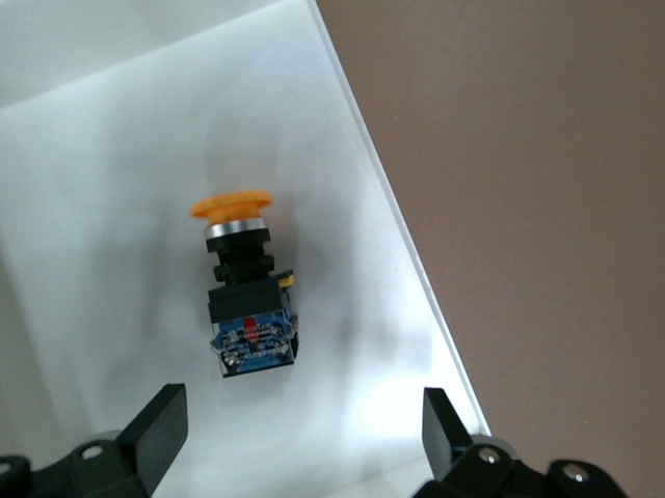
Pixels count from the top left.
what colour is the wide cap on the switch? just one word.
orange

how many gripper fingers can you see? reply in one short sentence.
there are two gripper fingers in view.

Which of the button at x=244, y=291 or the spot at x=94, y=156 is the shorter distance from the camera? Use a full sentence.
Comparing the button at x=244, y=291 with the spot at x=94, y=156, the nearer to the camera is the button.

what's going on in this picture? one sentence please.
a push-button switch with a mushroom-shaped cap lies in a shiny white container next to a brown surface, with a gripper's black jaws at the bottom of the view.

